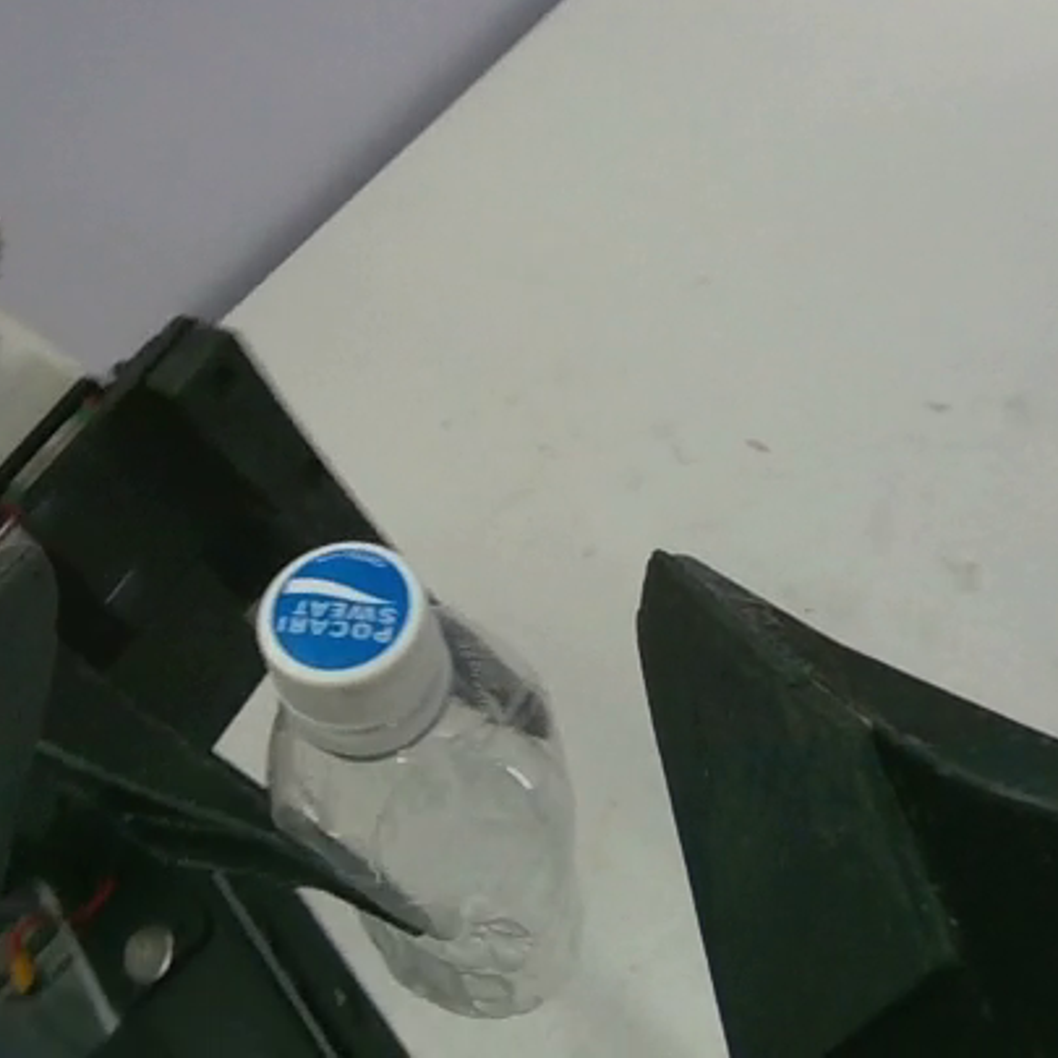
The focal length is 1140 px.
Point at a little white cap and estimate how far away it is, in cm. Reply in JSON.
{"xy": [356, 659], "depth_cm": 18.3}
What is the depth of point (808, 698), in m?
0.094
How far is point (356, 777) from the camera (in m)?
0.209
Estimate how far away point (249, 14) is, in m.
0.766
